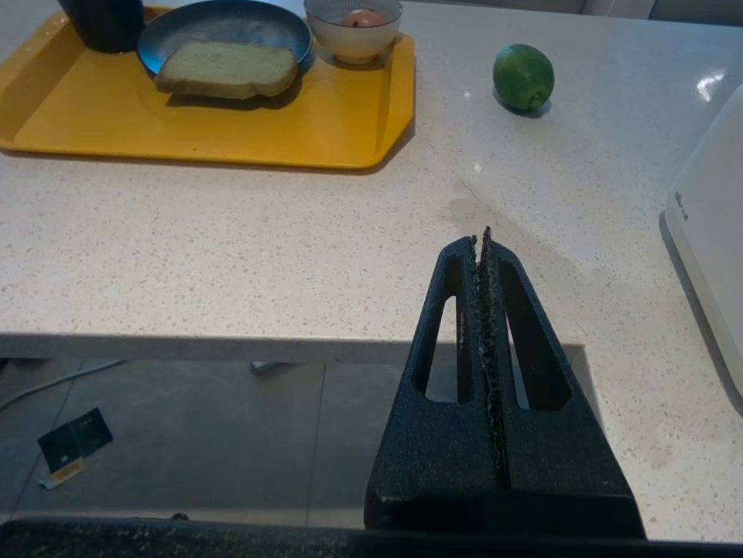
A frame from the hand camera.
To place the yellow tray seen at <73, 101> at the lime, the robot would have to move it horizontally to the right in the image.
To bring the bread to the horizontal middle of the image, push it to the right.
